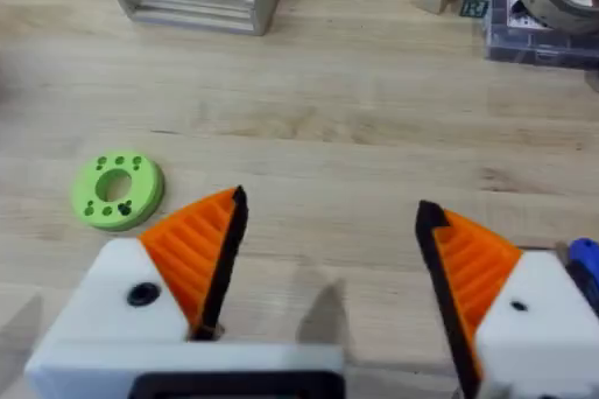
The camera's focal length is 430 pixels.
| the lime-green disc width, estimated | 91 millimeters |
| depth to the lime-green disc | 435 millimeters |
